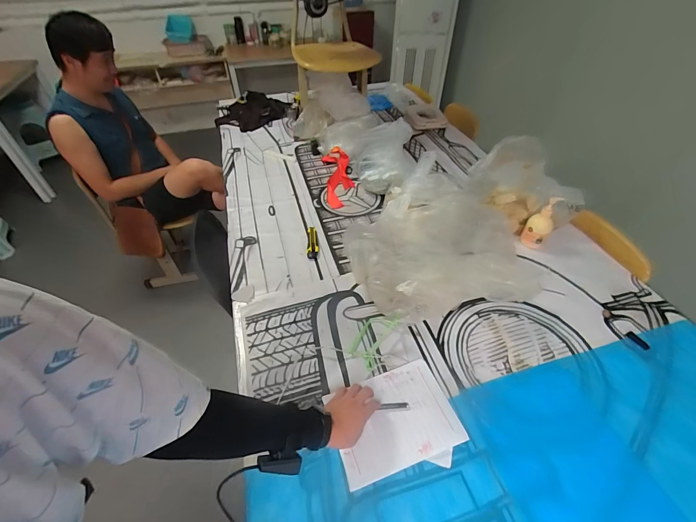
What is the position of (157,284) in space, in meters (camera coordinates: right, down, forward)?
(-1.196, 0.149, 2.050)

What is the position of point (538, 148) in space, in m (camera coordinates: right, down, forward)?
(0.708, -0.417, 1.216)

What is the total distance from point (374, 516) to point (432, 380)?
0.299 meters

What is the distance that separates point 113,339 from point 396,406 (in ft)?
1.994

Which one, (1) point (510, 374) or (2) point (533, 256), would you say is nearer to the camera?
(1) point (510, 374)

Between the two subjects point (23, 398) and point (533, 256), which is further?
point (533, 256)

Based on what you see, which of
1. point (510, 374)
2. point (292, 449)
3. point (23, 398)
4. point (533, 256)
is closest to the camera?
point (23, 398)

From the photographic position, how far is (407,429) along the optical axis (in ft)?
2.298

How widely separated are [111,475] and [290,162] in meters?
1.277

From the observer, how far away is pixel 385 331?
880 millimetres

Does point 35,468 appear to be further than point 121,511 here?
No

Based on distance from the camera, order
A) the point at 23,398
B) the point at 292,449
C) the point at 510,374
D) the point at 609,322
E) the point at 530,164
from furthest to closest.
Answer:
the point at 530,164 → the point at 609,322 → the point at 510,374 → the point at 292,449 → the point at 23,398

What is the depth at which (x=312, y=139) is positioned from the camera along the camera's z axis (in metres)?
1.561

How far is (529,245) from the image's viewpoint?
1.092 meters

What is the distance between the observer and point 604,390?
767 millimetres

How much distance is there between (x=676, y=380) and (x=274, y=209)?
128.1 cm

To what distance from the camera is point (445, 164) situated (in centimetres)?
151.8

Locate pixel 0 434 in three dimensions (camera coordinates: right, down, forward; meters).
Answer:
(-0.207, 0.103, 0.195)

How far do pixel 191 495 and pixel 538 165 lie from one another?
158.6 centimetres

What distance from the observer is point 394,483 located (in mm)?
640

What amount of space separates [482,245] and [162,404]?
0.904 metres

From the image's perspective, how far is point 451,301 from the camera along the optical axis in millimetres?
910

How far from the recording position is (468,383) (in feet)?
2.561
